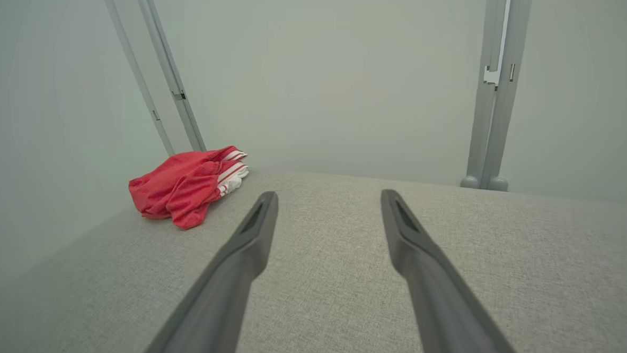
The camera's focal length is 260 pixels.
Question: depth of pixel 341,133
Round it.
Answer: 77 centimetres

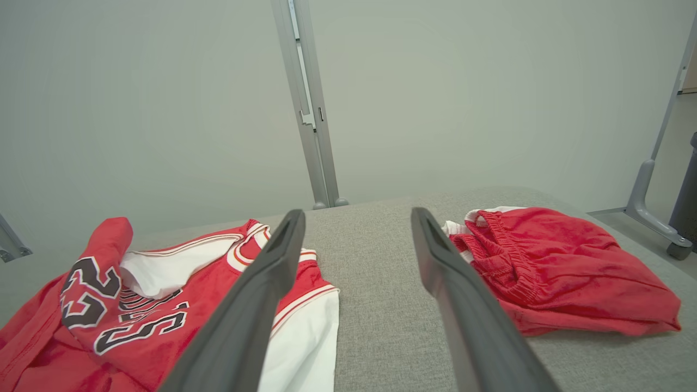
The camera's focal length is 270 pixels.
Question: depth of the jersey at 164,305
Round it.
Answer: 28 centimetres

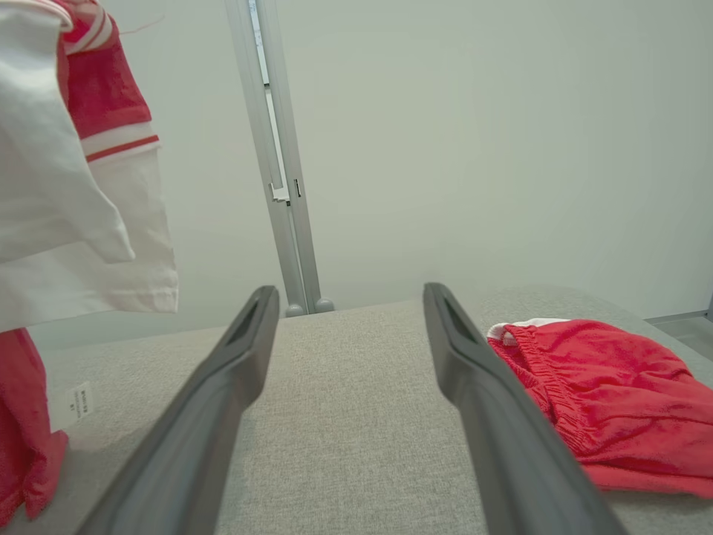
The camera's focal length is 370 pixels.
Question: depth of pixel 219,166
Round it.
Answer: 67 centimetres

